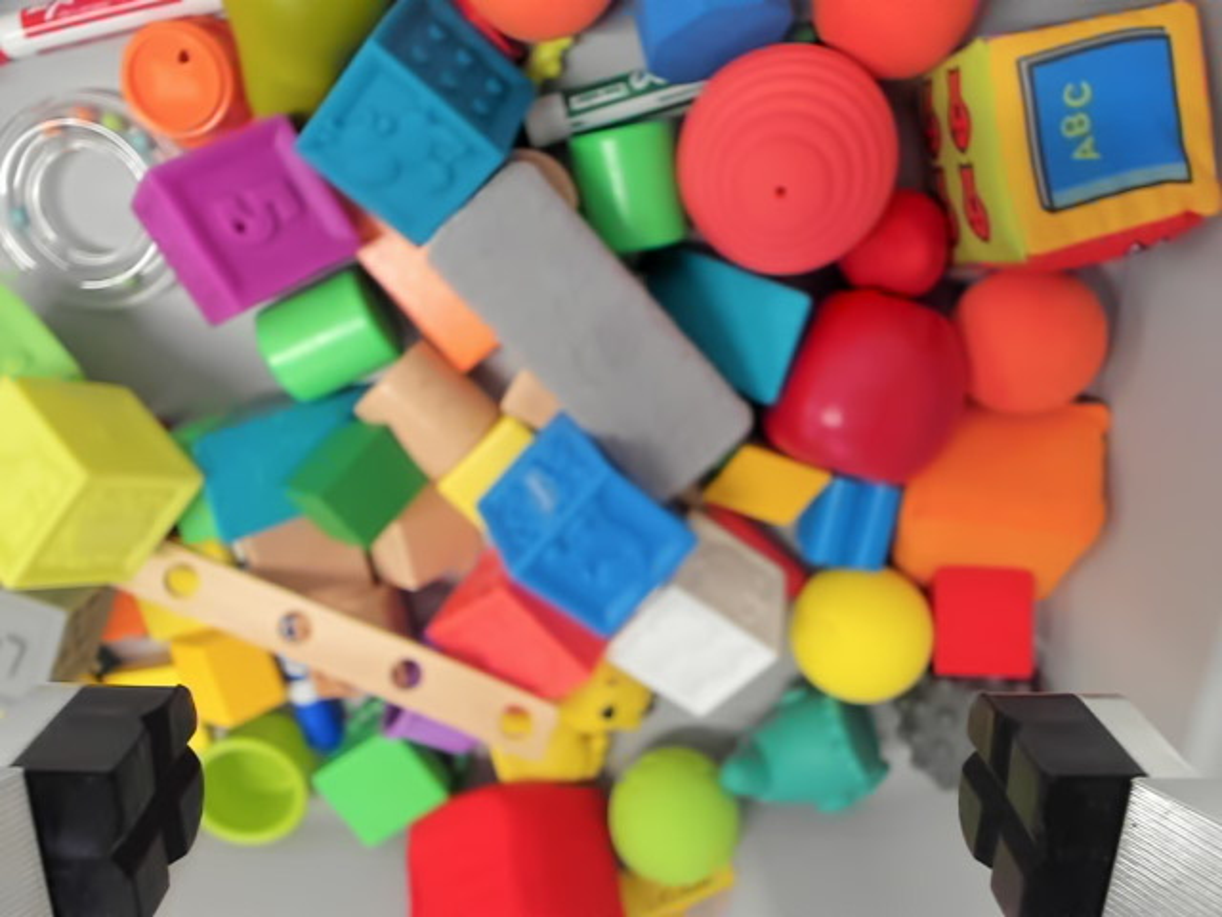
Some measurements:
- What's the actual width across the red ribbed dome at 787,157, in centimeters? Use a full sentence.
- The width across the red ribbed dome at 787,157 works out to 7.8 cm.
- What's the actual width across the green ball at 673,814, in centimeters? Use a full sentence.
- The width across the green ball at 673,814 works out to 5.8 cm.
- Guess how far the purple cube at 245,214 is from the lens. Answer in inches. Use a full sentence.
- From the viewpoint of this photo, the purple cube at 245,214 is 13.5 in away.
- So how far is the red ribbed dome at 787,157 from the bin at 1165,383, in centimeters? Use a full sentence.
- From the red ribbed dome at 787,157 to the bin at 1165,383 it is 17.0 cm.
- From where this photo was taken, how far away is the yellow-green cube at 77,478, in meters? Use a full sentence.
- From the lens, the yellow-green cube at 77,478 is about 0.324 m away.
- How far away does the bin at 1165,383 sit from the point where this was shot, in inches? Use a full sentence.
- The depth of the bin at 1165,383 is 14.4 in.
